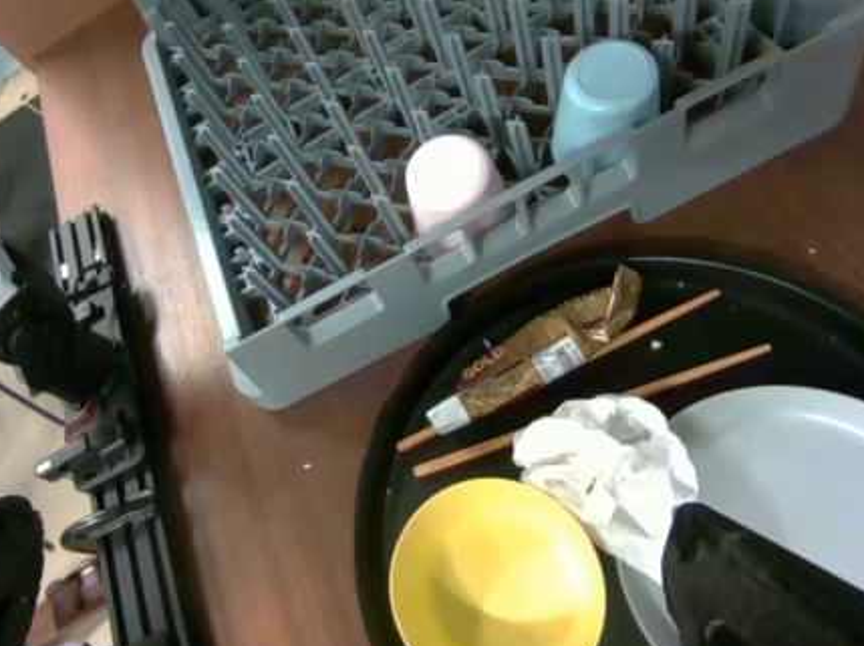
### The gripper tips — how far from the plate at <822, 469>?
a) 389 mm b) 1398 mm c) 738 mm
a)

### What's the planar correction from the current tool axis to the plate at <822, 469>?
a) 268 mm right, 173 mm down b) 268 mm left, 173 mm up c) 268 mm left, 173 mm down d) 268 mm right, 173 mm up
a)

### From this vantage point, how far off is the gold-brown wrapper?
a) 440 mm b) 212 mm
a)

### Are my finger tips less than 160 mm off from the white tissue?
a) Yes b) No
b)

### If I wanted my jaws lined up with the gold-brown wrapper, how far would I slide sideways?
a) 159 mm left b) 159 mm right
b)

